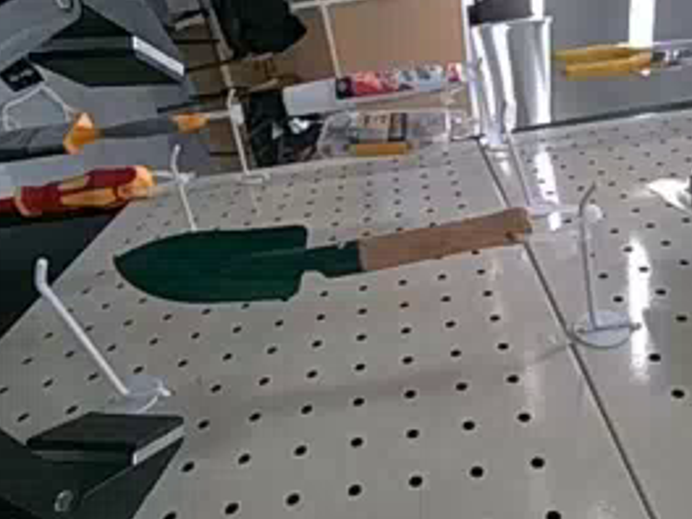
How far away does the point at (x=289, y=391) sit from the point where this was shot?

34.0 cm or so.

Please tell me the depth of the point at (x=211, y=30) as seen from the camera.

Maybe 307.7 cm.

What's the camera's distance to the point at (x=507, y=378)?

The depth is 30.9 cm.

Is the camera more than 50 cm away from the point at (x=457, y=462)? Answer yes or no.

No

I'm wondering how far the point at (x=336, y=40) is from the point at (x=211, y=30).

Approximately 74.0 cm.

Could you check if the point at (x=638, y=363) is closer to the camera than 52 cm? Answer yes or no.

Yes

